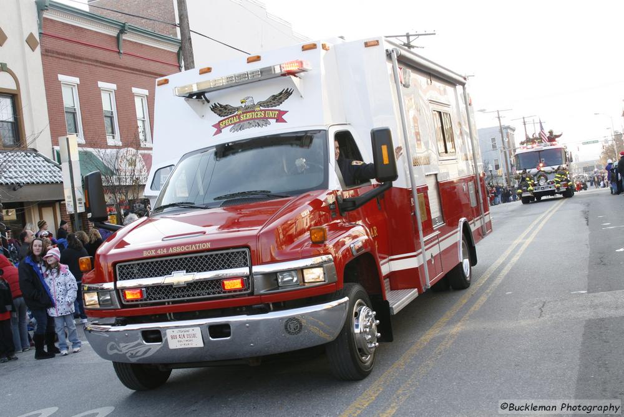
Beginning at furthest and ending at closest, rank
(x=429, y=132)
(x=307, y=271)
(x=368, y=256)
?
(x=429, y=132) → (x=368, y=256) → (x=307, y=271)

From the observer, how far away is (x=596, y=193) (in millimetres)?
38312

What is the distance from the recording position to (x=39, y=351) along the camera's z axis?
921 centimetres

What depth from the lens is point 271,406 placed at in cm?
535

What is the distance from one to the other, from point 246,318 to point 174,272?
2.32 feet

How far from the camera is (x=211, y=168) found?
21.5 feet

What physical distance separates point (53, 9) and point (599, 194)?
28361 mm

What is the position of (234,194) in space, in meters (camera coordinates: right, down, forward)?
(-0.72, -0.13, 6.16)

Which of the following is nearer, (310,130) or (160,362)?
(160,362)

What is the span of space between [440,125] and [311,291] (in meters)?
4.79

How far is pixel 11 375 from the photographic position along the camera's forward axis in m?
8.34

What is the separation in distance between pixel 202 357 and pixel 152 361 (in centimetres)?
48

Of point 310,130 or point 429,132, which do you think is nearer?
point 310,130

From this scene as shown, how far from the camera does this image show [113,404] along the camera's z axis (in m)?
6.04

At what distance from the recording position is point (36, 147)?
18875mm

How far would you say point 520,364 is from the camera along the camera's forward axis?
5703 mm

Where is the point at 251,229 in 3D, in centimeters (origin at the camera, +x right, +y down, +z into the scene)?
(-47, 17, 514)

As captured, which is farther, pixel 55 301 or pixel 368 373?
pixel 55 301

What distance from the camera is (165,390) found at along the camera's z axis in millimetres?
6320

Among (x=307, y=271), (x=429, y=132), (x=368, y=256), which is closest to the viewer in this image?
(x=307, y=271)

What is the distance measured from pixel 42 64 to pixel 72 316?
41.2ft

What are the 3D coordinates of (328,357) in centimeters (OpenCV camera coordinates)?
(14, 125, 555)

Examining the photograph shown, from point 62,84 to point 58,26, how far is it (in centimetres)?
175
